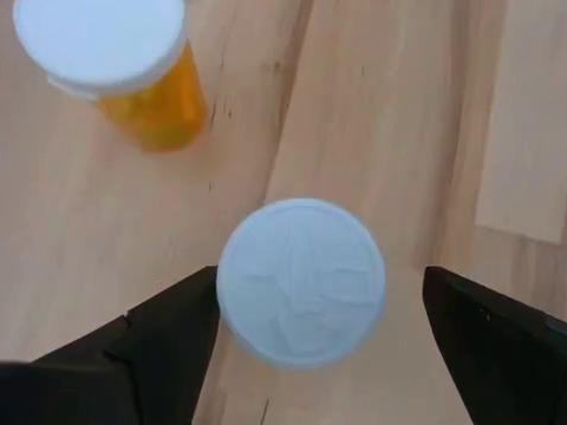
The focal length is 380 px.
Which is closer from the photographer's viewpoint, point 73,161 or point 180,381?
point 180,381

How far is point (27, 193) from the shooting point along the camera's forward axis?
162mm

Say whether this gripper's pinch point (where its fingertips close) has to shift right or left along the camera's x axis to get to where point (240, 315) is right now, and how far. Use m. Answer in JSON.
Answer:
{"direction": "left", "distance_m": 0.022}

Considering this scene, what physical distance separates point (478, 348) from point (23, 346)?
163 millimetres

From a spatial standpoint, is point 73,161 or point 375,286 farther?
point 73,161

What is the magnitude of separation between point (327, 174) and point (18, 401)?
0.14m

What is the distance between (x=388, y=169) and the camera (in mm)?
171

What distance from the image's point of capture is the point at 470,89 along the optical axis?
0.591 ft

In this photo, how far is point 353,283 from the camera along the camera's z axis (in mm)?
85

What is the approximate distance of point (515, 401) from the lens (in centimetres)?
6.9

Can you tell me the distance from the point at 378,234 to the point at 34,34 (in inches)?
5.39

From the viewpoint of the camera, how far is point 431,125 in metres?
0.18

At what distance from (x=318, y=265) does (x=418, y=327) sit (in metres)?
0.10

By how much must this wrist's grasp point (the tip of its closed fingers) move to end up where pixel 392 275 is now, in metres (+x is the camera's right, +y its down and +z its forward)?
(0.034, 0.008, 0.055)

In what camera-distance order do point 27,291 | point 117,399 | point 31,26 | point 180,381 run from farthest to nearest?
point 27,291 → point 31,26 → point 180,381 → point 117,399

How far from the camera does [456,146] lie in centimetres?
17.5

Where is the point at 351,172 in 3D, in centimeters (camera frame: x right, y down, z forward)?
(3.0, -1.8, 17.0)

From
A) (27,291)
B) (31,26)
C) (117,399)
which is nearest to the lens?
(117,399)

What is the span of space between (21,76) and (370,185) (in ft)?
0.53

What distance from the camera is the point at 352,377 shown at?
15.6 centimetres

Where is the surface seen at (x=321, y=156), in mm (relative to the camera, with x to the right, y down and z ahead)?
(17, -25, 171)

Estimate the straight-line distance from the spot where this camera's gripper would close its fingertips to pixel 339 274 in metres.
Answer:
0.02

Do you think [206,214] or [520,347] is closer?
[520,347]

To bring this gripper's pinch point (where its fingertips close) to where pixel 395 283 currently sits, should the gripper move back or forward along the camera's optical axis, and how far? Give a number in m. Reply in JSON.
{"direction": "forward", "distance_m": 0.054}

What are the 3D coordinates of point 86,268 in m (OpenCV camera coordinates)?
(-0.080, 0.023, 0.158)

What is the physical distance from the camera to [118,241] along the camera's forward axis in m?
0.16
